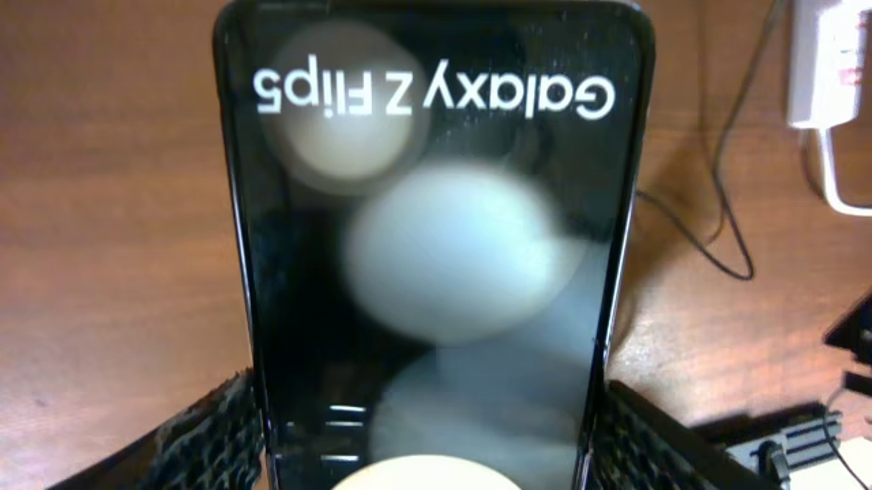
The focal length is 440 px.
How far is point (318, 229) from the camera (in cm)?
8.0
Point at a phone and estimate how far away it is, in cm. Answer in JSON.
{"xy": [433, 121], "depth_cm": 7.3}
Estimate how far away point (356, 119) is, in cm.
7.3
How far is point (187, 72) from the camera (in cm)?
30.6
